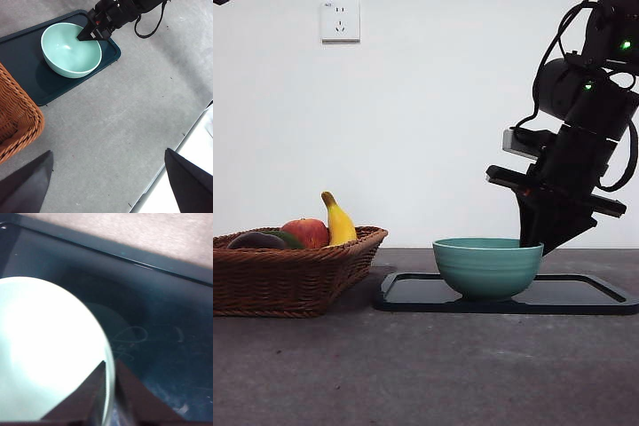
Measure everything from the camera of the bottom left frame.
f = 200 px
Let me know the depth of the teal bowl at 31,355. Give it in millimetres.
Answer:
157 mm.
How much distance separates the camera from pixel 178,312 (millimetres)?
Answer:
147 mm.
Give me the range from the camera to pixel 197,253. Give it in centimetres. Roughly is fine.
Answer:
15 cm.
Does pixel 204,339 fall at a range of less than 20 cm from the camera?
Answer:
Yes.
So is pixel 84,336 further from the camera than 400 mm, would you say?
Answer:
No.
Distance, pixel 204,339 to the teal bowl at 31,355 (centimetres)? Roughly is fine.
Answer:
13 cm.
